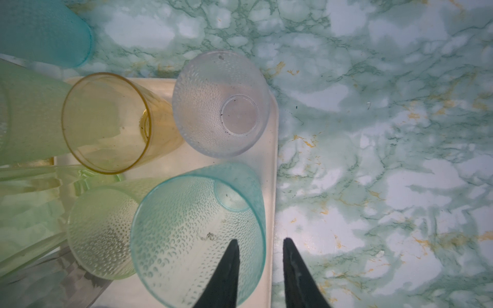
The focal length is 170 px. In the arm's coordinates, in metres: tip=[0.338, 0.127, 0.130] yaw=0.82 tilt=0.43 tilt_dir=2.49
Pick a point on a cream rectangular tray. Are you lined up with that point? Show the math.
Cream rectangular tray: pixel (125, 293)
Where the gripper would land: (262, 190)
Error right in the picture ≈ -0.182 m
Error up in the picture ≈ -0.134 m
Picture right, in the arm's axes = (cos(yaw), sin(yaw)) = (cos(0.82), sin(0.82)) = (0.682, 0.731)
Picture up, in the arm's axes = (-sin(yaw), cos(yaw)) = (-0.731, 0.682)
Move = error right * picture right + error up * picture up = -0.182 * (0.682, 0.731) + (-0.134) * (-0.731, 0.682) = (-0.026, -0.224) m
Target = tip + move = (0.338, 0.127) + (-0.026, -0.224) = (0.312, -0.097) m
Length of the move = sqrt((-0.026)^2 + (-0.224)^2) = 0.226 m
Lined up (within 0.02 m)? 0.226 >= 0.02, so no
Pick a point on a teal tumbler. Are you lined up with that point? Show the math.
Teal tumbler: pixel (55, 34)
Where the gripper would land: (262, 190)
Error right in the picture ≈ -0.206 m
Error up in the picture ≈ 0.154 m
Picture right, in the arm's axes = (cos(yaw), sin(yaw)) = (cos(0.82), sin(0.82)) = (0.682, 0.731)
Picture up, in the arm's axes = (-sin(yaw), cos(yaw)) = (-0.731, 0.682)
Move = error right * picture right + error up * picture up = -0.206 * (0.682, 0.731) + 0.154 * (-0.731, 0.682) = (-0.253, -0.046) m
Target = tip + move = (0.338, 0.127) + (-0.253, -0.046) = (0.085, 0.081) m
Length of the move = sqrt((-0.253)^2 + (-0.046)^2) = 0.257 m
Lined up (within 0.02 m)? 0.257 >= 0.02, so no
